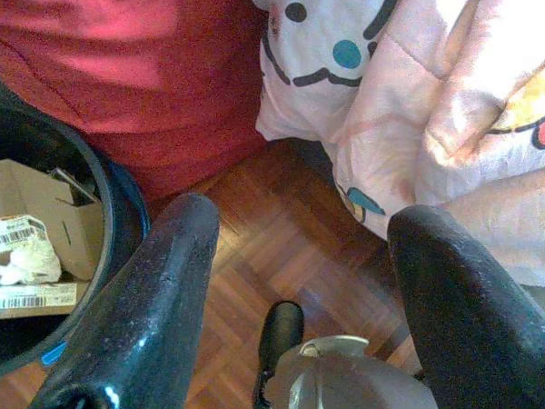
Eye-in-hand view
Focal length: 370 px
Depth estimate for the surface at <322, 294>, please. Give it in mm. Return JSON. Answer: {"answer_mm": 663}
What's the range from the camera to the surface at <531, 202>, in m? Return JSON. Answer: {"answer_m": 0.286}
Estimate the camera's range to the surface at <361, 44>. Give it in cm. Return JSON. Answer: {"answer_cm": 31.8}
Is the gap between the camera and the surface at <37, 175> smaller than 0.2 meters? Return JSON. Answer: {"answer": false}
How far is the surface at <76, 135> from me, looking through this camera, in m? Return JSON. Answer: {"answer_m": 0.407}
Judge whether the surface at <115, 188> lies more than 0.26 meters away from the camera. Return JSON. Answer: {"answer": true}
